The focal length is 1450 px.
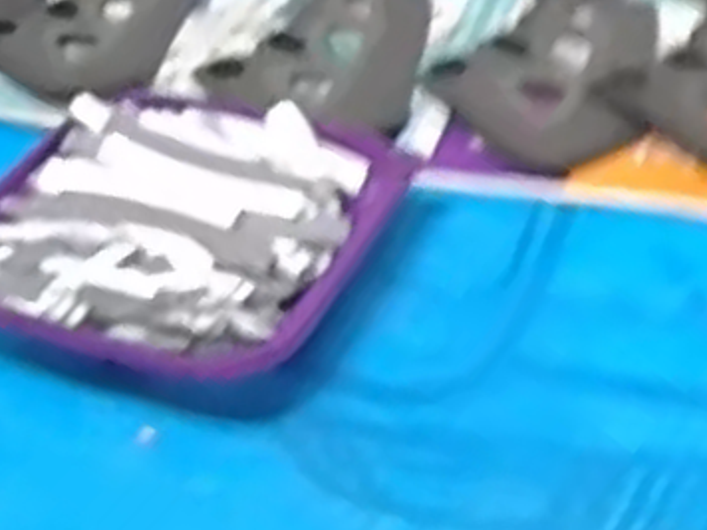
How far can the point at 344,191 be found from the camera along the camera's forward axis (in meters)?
0.69

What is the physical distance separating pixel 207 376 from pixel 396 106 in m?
0.24

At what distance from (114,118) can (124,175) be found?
0.104 ft

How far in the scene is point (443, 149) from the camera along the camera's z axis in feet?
2.50

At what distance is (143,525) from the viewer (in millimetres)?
555

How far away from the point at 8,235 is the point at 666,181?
12.51 inches

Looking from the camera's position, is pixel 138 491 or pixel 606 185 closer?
pixel 138 491

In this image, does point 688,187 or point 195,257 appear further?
point 688,187

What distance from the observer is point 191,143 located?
27.37 inches

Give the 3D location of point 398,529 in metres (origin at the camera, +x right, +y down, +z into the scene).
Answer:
(0.017, 0.101, 0.553)

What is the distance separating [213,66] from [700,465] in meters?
0.37

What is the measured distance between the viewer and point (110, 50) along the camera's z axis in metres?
0.83

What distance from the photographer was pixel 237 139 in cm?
70.4

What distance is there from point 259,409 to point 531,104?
260 millimetres

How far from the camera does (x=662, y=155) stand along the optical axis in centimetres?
73.6

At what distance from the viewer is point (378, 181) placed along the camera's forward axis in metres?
0.68

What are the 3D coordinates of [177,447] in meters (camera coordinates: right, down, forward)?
(-0.072, 0.075, 0.589)

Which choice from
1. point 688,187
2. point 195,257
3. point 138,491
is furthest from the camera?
point 688,187

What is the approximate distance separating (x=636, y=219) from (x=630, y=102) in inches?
3.20

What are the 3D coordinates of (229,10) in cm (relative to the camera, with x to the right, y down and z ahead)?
(-7.5, -15.3, 87.6)

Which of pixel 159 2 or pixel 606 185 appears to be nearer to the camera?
pixel 606 185

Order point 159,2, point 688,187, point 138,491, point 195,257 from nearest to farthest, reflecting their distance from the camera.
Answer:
point 138,491, point 195,257, point 688,187, point 159,2

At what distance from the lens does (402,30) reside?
84.7 centimetres
